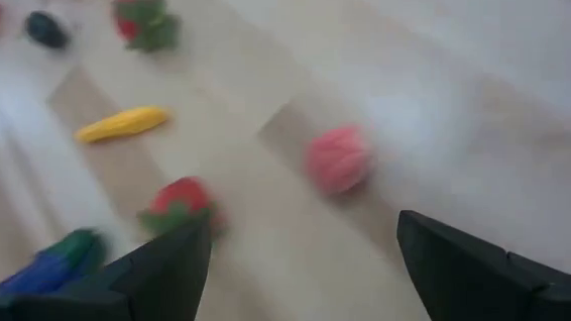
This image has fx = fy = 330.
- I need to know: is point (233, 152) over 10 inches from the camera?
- no
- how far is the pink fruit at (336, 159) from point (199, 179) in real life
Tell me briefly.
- Estimated: 3.2 inches.
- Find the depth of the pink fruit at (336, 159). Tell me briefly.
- Its depth is about 5.3 inches.
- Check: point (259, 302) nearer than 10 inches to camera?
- yes
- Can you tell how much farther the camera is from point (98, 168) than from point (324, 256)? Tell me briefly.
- I'd say 2.2 inches.
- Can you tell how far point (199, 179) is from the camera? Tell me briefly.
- About 7.0 inches from the camera.
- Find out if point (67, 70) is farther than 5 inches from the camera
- yes
